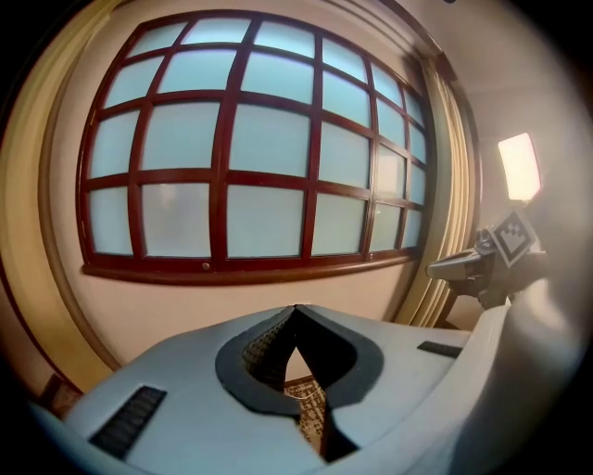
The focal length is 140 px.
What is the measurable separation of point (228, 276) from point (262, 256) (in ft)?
0.414

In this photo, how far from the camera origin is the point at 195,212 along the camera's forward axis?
0.350 m

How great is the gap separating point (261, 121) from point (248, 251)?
40.3 cm

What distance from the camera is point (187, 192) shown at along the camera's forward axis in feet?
1.082

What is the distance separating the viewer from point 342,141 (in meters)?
0.424

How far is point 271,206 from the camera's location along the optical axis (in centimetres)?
42.0

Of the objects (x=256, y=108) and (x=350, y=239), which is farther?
(x=350, y=239)

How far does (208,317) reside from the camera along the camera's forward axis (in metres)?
0.411

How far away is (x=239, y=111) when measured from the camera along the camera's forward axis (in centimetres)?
31.7

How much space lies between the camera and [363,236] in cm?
53.6

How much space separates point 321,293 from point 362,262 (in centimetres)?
22.4

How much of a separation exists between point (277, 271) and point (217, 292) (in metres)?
0.213

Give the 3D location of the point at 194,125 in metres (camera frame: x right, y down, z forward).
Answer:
(-0.293, -0.316, 0.285)

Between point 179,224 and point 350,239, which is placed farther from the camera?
point 350,239

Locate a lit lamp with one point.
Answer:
(519, 167)

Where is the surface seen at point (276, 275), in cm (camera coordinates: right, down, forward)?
(-6.4, 13.1, 45.0)

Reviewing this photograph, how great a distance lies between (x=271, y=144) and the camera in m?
0.367
